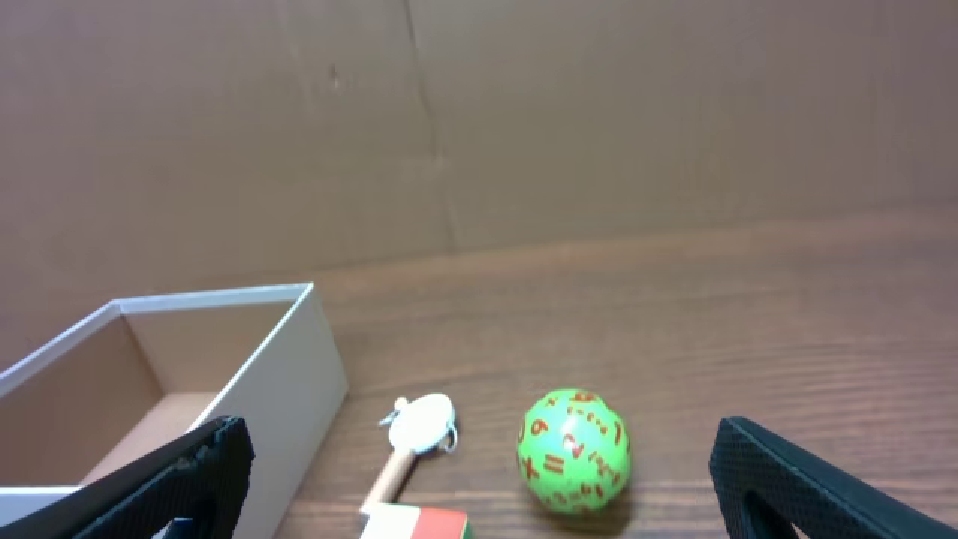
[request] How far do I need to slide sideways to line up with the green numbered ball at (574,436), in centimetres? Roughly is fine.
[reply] Right: 5 cm.
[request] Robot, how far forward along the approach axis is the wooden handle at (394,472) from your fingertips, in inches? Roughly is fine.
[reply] Approximately 6 in.
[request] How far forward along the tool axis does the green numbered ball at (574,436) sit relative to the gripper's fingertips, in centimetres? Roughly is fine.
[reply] Approximately 12 cm.
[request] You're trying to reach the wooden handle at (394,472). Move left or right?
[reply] Left.
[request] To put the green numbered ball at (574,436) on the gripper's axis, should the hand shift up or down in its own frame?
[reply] Down.
